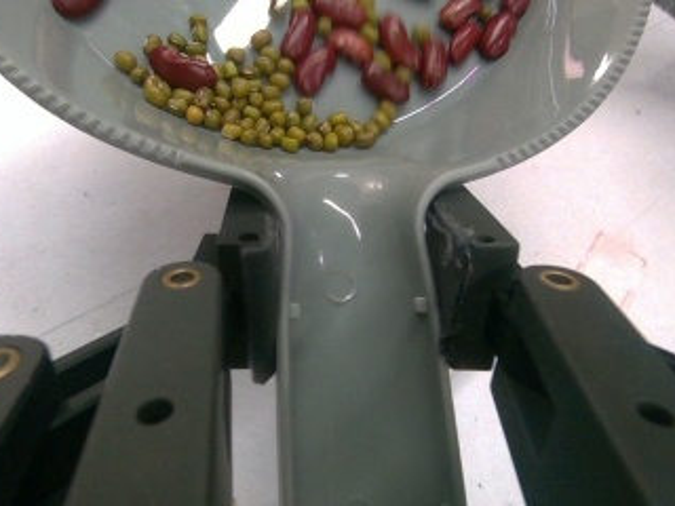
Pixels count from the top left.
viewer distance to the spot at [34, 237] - 166 millimeters
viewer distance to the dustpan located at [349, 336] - 93 millimeters
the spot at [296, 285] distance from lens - 96 millimeters
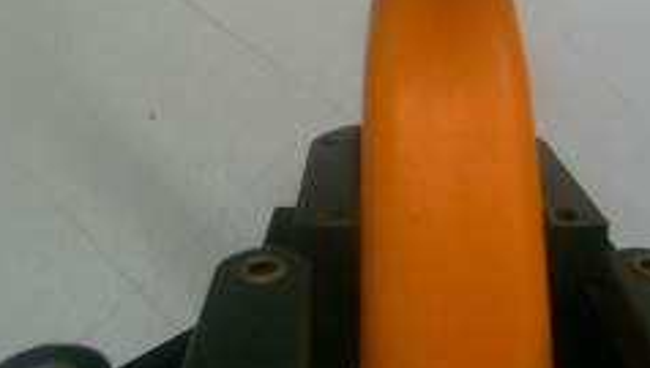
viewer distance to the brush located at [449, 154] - 75 millimeters
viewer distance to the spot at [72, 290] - 197 millimeters
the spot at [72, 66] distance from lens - 243 millimeters
